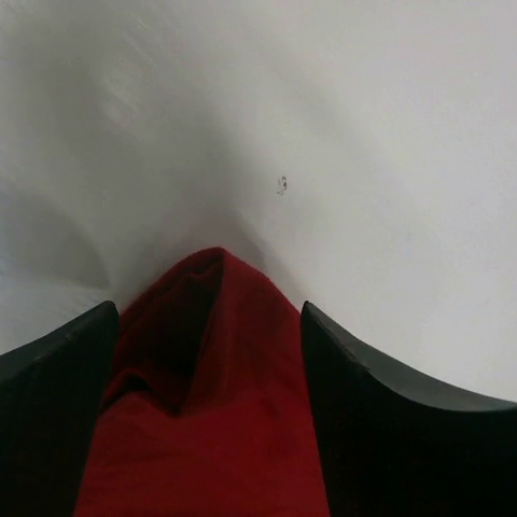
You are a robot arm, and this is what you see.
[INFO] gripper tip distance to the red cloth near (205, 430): 67 millimetres
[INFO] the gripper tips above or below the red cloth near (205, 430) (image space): above
